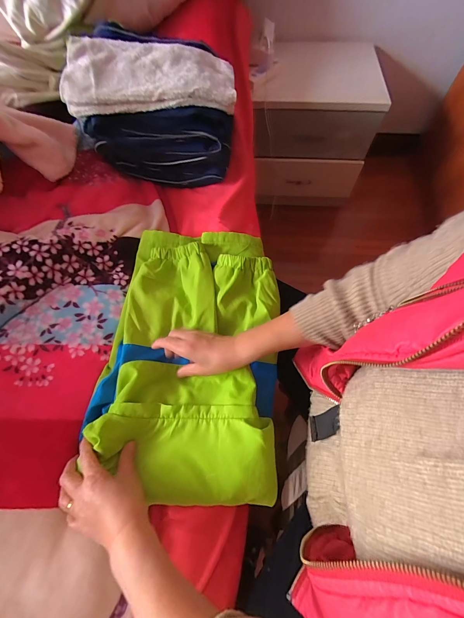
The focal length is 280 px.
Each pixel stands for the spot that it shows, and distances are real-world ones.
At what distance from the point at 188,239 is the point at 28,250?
11.38 inches

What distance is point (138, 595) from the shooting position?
0.26m

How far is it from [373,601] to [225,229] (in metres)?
0.57

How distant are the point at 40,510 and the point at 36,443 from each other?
88mm

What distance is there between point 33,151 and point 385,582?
874 mm

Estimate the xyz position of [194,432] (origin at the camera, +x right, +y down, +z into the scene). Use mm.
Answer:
(-54, 179, 401)

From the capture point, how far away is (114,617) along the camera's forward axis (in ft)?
1.12

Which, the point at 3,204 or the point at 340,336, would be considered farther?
the point at 3,204

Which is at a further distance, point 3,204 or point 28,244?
point 3,204

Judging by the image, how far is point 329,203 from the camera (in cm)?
137.2

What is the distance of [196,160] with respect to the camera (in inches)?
25.65

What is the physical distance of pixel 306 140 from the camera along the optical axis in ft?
3.49

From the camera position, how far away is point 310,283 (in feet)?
3.91

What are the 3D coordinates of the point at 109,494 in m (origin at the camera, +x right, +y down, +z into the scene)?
(-0.144, 0.218, 0.324)

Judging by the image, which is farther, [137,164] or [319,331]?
[137,164]

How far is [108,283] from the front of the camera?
21.10 inches

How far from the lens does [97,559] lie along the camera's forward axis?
14.31 inches

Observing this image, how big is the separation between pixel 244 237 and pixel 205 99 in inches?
11.66

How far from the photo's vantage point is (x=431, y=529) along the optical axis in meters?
0.15

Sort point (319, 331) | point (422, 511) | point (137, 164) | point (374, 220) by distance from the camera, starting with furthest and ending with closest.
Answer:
point (374, 220)
point (137, 164)
point (319, 331)
point (422, 511)

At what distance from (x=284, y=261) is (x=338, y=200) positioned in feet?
1.37

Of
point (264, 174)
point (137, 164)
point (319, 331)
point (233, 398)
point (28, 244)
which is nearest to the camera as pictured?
point (319, 331)

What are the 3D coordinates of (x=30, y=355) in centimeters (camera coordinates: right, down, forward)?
(-33.7, 7.8, 46.2)
